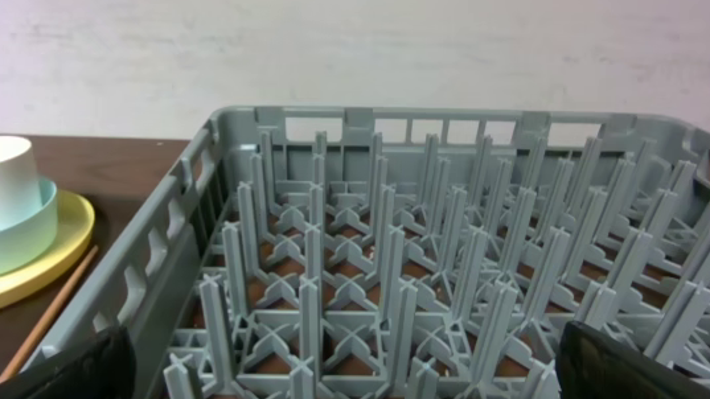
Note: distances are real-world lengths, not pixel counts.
| the spot at pixel <48, 74>–the spot at pixel <255, 145> distance | 0.36 m |
| depth margin the spot at pixel <549, 32> over the spot at pixel <287, 315> | 0.25 m |
| the spot at pixel <664, 239> camera distance | 0.42 m |
